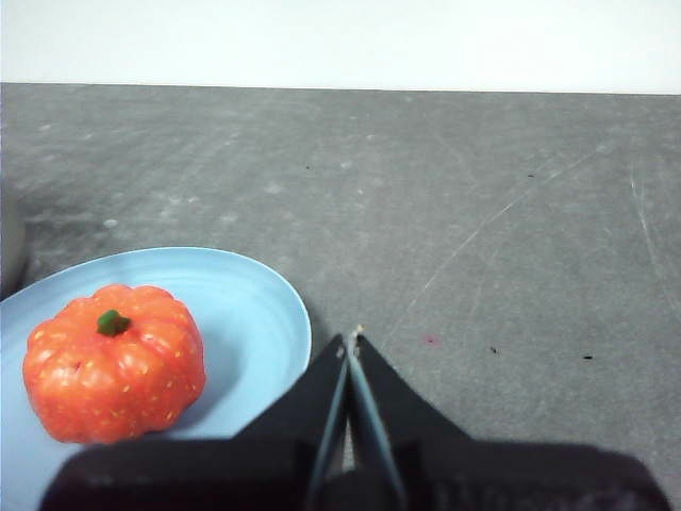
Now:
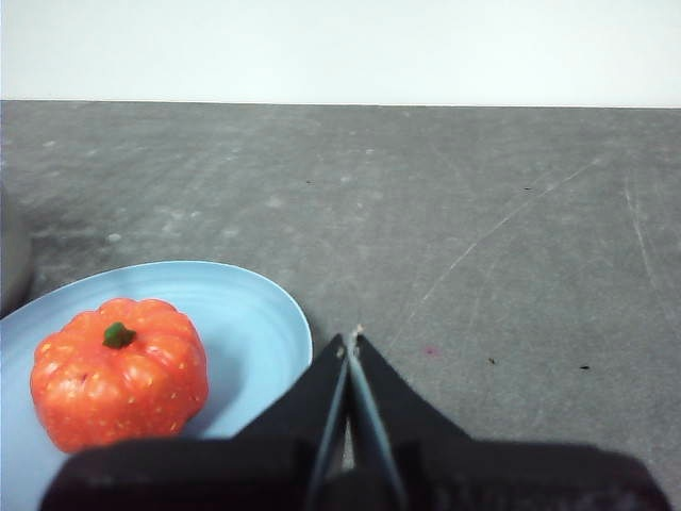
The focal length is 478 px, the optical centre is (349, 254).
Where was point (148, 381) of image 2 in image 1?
[143, 370]
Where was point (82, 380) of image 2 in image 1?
[76, 368]
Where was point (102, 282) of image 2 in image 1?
[98, 268]
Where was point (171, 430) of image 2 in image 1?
[167, 420]
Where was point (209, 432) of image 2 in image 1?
[206, 422]
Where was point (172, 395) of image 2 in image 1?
[168, 384]
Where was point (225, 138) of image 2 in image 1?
[223, 123]
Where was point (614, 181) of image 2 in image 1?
[619, 168]
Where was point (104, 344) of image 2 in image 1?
[98, 332]
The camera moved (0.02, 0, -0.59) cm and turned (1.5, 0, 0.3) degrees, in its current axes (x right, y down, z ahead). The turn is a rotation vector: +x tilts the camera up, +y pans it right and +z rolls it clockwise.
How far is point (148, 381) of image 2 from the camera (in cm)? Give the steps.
In image 1: (143, 370)
Lens distortion: small
With the camera's turn undone = (143, 370) rotated by (-1.5, 0, -0.3) degrees = (142, 384)
Disparity in x = 142 - 148 = -6 px, too small to triangulate
Depth by eye ~ 21.5 cm
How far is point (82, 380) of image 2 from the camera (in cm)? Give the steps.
In image 1: (76, 368)
Lens distortion: small
With the camera's turn undone = (76, 368) rotated by (-1.5, 0, -0.3) degrees = (75, 383)
Disparity in x = 75 - 82 = -7 px, too small to triangulate
Depth by eye ~ 21.0 cm
